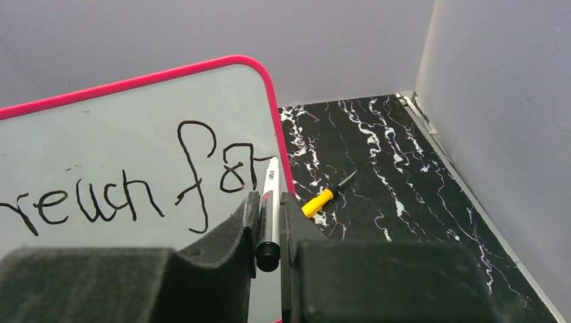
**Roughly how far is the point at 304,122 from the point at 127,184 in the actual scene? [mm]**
425

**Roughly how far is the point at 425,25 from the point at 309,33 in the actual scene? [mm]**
231

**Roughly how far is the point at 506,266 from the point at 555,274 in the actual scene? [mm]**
57

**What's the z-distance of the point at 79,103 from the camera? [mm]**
185

